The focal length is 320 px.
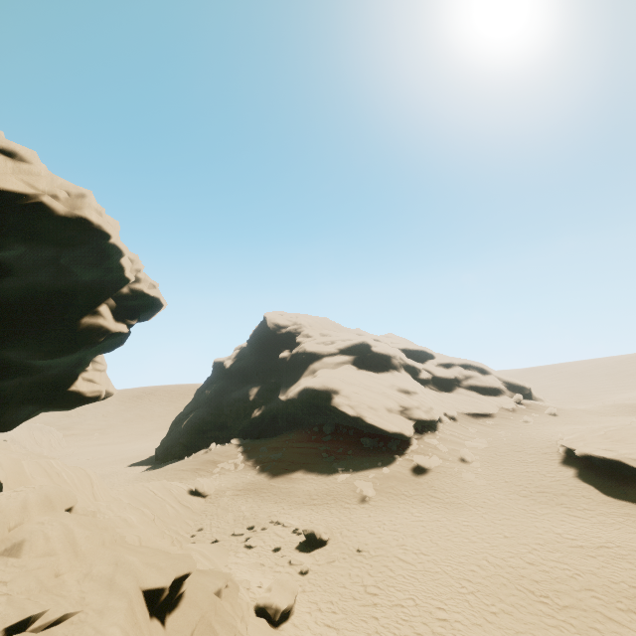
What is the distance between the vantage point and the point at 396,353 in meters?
41.1

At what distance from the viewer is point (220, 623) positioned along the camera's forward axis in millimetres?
7344

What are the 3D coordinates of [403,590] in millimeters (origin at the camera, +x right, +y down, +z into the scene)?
(3529, 11198, 13055)

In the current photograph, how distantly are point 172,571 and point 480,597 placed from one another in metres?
12.2

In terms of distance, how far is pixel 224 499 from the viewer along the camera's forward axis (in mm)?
25328

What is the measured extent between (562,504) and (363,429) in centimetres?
1604

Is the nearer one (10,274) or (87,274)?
(10,274)

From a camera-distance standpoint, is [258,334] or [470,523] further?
[258,334]

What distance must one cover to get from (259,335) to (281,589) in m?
43.7

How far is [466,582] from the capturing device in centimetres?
1320

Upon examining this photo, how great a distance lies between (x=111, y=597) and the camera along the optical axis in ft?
19.0

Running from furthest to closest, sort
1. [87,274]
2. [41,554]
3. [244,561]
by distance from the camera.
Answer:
[244,561]
[87,274]
[41,554]

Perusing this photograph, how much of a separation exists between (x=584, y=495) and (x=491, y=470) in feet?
20.1

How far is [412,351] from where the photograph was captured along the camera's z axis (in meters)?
45.7

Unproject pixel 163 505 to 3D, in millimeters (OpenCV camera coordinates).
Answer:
(-10979, 13309, 22594)

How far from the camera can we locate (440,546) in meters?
16.0

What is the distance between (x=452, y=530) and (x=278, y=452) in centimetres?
1841

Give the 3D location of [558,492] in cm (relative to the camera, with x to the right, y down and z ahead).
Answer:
(1536, 1111, 2027)

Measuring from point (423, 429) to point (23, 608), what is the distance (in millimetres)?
30545

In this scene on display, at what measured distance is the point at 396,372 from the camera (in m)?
38.7

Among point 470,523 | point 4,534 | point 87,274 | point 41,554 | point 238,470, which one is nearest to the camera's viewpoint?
point 41,554

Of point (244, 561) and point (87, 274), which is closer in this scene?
point (87, 274)

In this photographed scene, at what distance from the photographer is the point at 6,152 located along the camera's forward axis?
6621 mm
